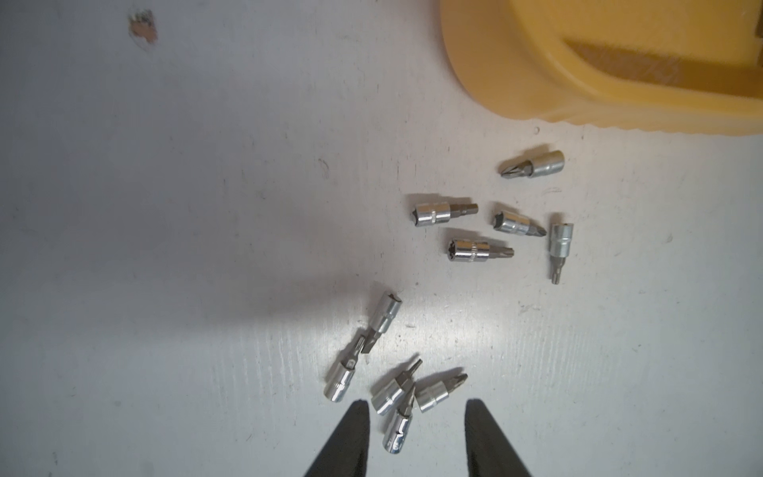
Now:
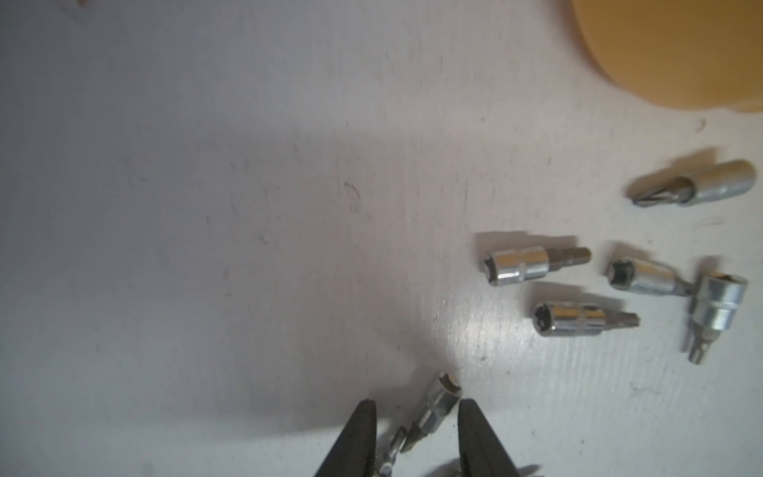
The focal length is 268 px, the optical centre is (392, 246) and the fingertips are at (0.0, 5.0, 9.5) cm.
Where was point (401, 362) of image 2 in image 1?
[359, 286]
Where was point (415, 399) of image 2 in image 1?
[370, 314]
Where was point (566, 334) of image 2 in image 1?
[465, 259]
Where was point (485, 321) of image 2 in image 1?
[416, 255]
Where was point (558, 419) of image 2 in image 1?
[472, 330]
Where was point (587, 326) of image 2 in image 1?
[478, 254]
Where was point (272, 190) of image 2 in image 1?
[270, 162]
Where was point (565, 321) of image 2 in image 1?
[464, 251]
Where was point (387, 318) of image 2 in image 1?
[349, 253]
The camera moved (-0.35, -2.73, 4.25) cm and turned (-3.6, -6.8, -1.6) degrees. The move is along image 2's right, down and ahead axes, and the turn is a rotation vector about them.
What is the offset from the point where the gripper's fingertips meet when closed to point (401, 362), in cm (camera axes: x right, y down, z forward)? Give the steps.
Match in image 1: (359, 286)
Lens distortion: small
Without the rotation = (359, 286) rotated by (3.6, 6.8, 1.6) degrees = (390, 268)
Parallax in y = 268 - 362 = -94 px
Pixels from centre = 268 - 246 = 22 px
Depth = (focal length × move down - pixels from centre × move ahead) / parallax = (268 × (-2.73) - 22 × 4.25) / (-94) = (-731.64 - 93.5) / (-94) = -825.14 / (-94) = 8.8 cm
Right of the camera ≈ 0.3 cm
Down from the camera ≈ 3.6 cm
Offset = (right, down, depth) - fingertips = (0.3, 3.6, 8.8) - (0.0, 5.0, 9.5) = (0.3, -1.4, -0.7) cm
Between the fingers? maybe
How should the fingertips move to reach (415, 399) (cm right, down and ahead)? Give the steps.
Match in image 1: (370, 314)
Lens distortion: small
Without the rotation = (370, 314) rotated by (3.6, 6.8, 1.6) degrees = (400, 296)
Parallax in y = 296 - 399 = -103 px
Pixels from centre = 296 - 246 = 50 px
Depth = (focal length × move down - pixels from centre × move ahead) / parallax = (268 × (-2.73) - 50 × 4.25) / (-103) = (-731.64 - 212.5) / (-103) = -944.14 / (-103) = 9.2 cm
Right of the camera ≈ 0.8 cm
Down from the camera ≈ 4.9 cm
Offset = (right, down, depth) - fingertips = (0.8, 4.9, 9.2) - (0.0, 5.0, 9.5) = (0.8, -0.1, -0.3) cm
Between the fingers? yes
